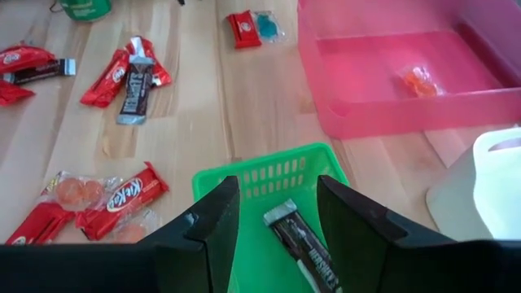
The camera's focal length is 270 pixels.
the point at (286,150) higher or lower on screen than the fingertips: Higher.
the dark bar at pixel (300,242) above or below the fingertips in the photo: Below.
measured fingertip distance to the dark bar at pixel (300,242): 12.8 cm.
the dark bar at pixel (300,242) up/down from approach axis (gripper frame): Down by 9.6 cm.
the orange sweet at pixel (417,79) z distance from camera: 31.7 cm.
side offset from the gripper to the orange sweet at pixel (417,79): Right by 17.9 cm.
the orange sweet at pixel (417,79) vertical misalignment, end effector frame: Up by 1.9 cm.
